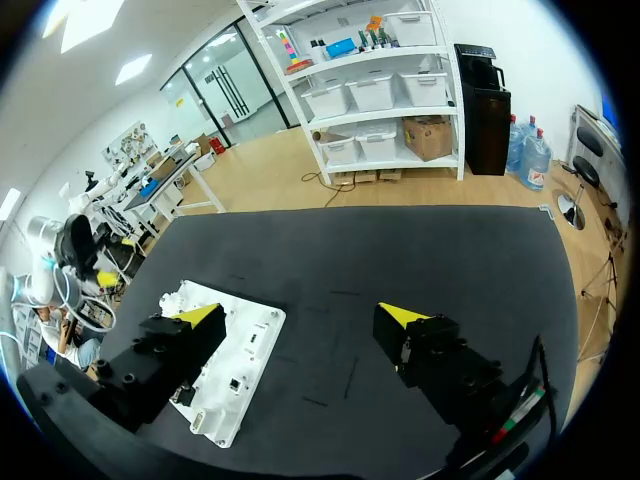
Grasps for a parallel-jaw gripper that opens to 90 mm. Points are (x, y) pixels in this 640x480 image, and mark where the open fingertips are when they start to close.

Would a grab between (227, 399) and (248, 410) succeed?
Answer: No

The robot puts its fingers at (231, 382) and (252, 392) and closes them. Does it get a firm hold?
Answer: Yes

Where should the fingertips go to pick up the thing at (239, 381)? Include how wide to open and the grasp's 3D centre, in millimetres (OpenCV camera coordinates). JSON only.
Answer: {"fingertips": [[240, 405], [243, 368]], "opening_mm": 60, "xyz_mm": [-95, 216, 230]}

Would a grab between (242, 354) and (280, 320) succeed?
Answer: Yes

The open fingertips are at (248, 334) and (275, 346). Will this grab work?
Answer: Yes

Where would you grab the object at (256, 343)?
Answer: [[261, 367], [262, 317]]

